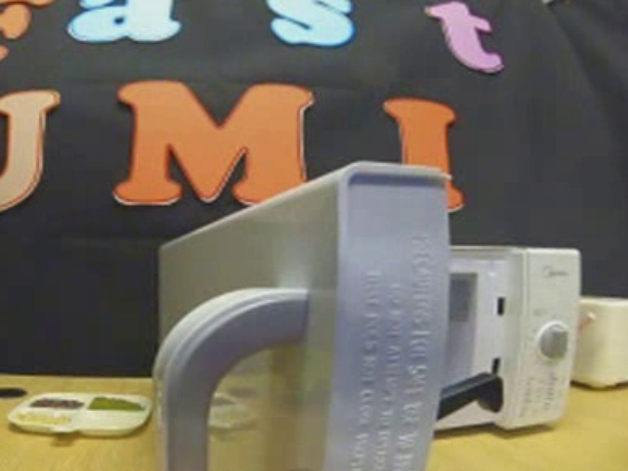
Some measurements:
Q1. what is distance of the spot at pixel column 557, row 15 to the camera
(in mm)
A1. Around 1362 millimetres.

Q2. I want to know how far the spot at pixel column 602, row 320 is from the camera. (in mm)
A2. Around 677 millimetres.

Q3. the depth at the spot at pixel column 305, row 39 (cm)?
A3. Around 108.7 centimetres.

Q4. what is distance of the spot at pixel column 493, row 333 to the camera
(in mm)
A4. Around 550 millimetres.

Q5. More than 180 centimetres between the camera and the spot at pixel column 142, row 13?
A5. No.

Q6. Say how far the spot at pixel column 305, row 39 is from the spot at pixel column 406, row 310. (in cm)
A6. Around 108.8 centimetres.

